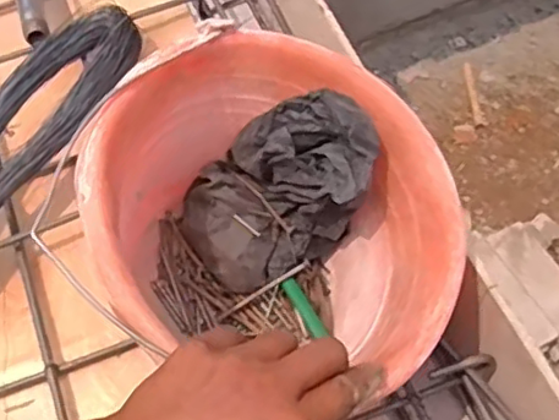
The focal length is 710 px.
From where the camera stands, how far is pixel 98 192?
39.7 cm

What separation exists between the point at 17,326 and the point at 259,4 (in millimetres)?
469

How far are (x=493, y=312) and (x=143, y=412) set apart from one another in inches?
10.80

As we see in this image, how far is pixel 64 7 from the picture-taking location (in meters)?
0.738

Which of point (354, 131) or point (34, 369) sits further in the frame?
point (34, 369)

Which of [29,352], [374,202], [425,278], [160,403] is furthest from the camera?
[29,352]

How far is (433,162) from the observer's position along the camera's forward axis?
0.476m

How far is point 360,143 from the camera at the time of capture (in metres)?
0.470

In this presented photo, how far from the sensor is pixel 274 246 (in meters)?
0.545

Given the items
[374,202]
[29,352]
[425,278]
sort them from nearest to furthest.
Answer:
[425,278] → [374,202] → [29,352]

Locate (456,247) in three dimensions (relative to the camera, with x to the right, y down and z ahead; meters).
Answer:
(0.108, 0.023, 0.445)

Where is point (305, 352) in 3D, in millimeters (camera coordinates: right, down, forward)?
(13, 71, 355)

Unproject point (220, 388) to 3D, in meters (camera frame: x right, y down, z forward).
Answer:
(-0.027, 0.083, 0.329)

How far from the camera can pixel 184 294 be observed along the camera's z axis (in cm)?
55.2

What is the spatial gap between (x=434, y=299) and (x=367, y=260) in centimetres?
10.4

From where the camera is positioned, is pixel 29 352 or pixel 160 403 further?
pixel 29 352

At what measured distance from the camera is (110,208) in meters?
0.406

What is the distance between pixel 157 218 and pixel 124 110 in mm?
137

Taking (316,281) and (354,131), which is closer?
(354,131)

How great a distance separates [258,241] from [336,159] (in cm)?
10.7

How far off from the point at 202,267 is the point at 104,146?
162 millimetres

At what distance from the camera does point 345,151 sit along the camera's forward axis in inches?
18.78

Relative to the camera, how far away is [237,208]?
21.03 inches
